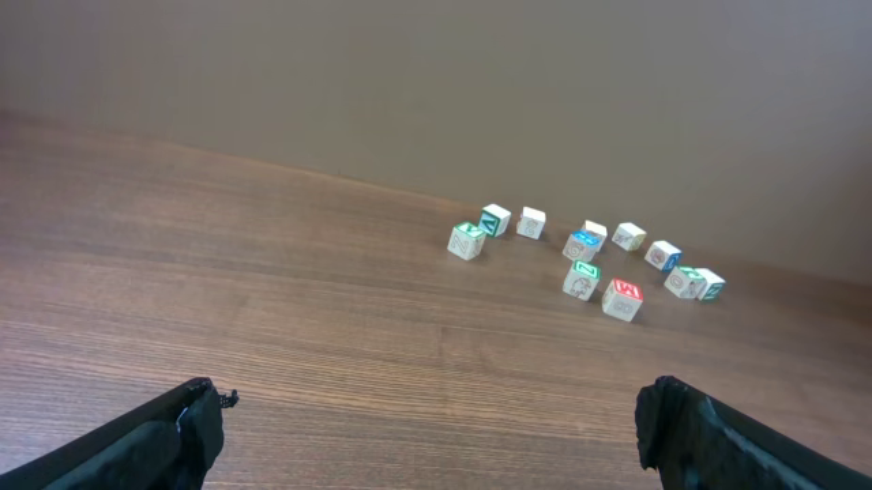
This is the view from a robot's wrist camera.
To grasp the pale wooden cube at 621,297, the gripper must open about 0.04 m.
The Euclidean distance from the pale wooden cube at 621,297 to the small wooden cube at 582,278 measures 0.04 m.
